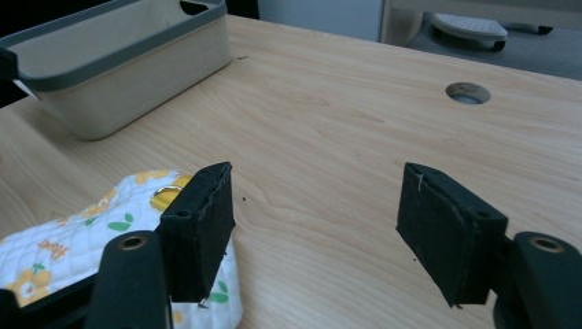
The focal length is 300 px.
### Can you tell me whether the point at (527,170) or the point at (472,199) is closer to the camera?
point at (472,199)

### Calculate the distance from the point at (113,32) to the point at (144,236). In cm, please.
53.1

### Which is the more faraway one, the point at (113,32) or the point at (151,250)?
point at (113,32)

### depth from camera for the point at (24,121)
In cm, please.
40.9

